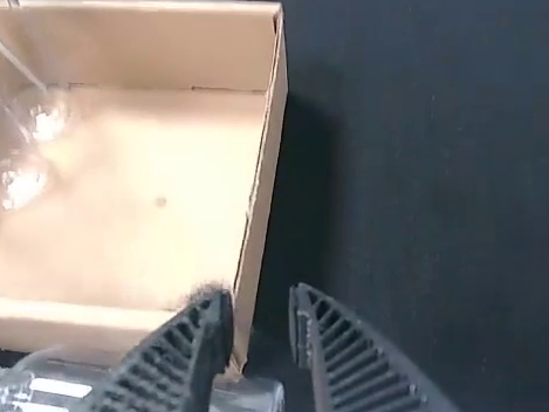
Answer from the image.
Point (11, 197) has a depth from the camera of 25.4 centimetres.
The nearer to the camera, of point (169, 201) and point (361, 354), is point (361, 354).
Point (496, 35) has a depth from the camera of 28.3 centimetres.
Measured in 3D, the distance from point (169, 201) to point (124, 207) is 2.1 centimetres.
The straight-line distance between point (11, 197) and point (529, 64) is 26.2 centimetres.
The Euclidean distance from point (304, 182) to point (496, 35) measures 13.4 centimetres.
